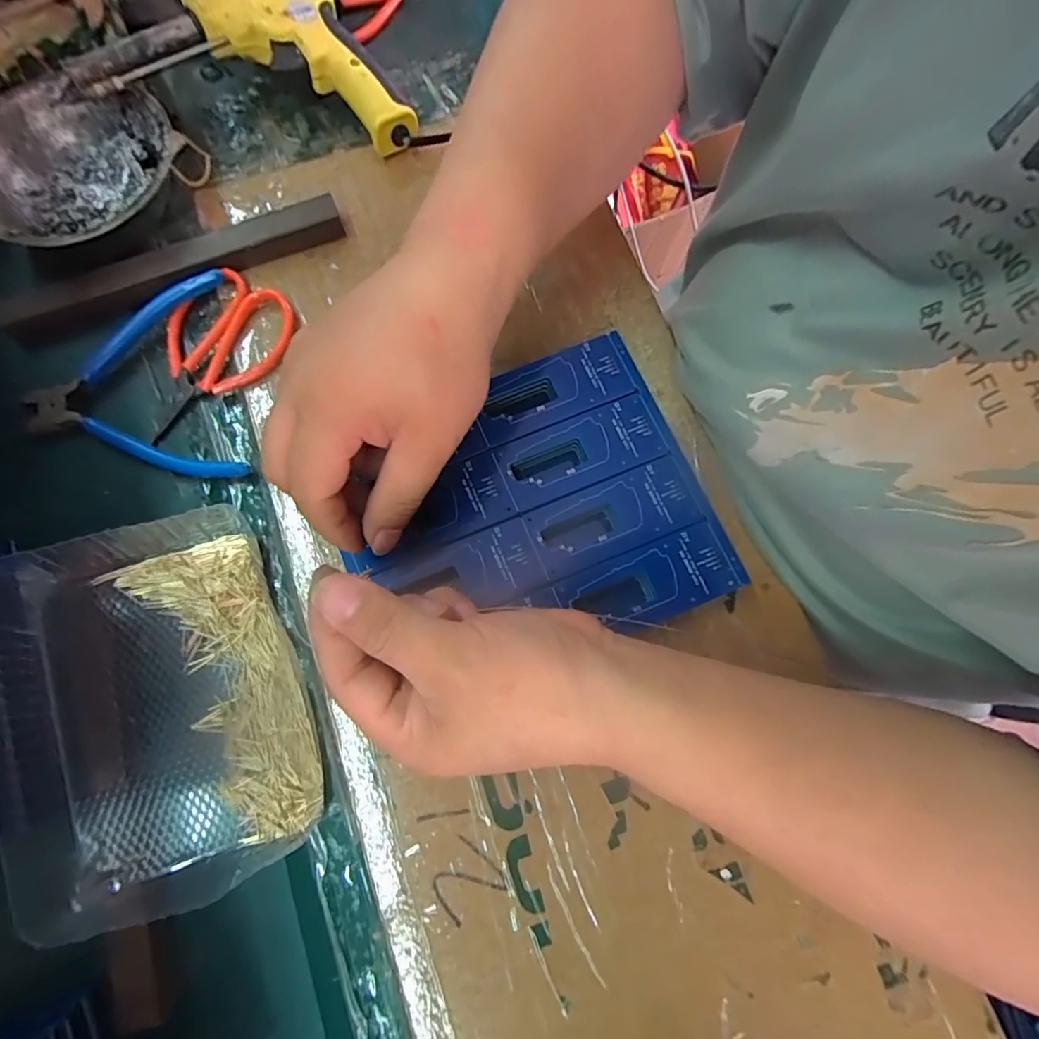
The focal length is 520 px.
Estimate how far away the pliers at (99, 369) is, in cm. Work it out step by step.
Opposite edges: (30, 428), (222, 272)
Physical span across the view ~ 14.8 cm
Span in the image = sqrt((222 - 30)**2 + (428 - 272)**2) = 247 px
Distance from the camera = focal length * physical span / span in the image = 520 * 14.8 / 247 = 31.2 cm
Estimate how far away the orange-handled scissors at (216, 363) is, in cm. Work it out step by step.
Opposite edges: (152, 441), (298, 321)
Physical span across the view ~ 11.6 cm
Span in the image = sqrt((298 - 152)**2 + (441 - 321)**2) = 189 px
Distance from the camera = focal length * physical span / span in the image = 520 * 11.6 / 189 = 31.9 cm
